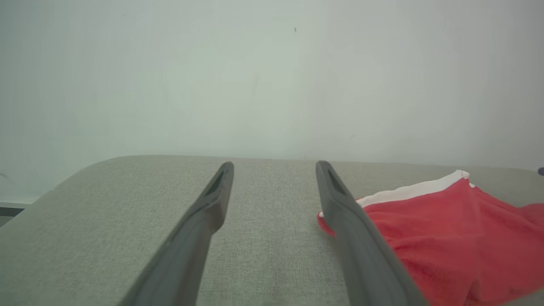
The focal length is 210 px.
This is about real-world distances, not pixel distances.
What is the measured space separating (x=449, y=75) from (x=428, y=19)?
151 mm

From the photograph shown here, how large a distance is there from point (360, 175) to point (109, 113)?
2.045ft

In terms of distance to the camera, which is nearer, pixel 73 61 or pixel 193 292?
pixel 193 292

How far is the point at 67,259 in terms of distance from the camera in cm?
20.0

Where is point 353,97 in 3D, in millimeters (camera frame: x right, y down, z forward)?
(209, -168, 527)

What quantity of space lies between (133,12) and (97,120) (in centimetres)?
28.9

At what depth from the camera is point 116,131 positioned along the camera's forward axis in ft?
1.781

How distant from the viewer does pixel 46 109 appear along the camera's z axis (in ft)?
1.650

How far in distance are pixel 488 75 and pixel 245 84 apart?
2.082 feet

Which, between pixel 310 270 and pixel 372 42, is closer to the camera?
pixel 310 270

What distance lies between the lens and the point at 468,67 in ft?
1.629

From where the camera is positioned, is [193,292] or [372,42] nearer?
[193,292]

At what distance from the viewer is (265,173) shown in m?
0.359

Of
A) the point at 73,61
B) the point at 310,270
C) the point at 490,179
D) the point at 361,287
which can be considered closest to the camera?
the point at 361,287

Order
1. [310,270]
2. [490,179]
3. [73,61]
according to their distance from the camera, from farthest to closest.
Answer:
[73,61], [490,179], [310,270]

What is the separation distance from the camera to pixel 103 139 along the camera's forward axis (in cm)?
55.1

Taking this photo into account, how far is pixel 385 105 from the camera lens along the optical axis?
21.18 inches

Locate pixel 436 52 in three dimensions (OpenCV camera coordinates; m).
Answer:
(0.397, -0.266, 0.480)

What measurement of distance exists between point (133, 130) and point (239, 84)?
31.6 cm

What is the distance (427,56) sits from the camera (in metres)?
0.485

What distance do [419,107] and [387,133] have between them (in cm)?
10.2

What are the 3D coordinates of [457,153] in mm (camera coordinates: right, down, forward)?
(563, -27, 607)

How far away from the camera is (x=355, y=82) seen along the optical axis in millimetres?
510
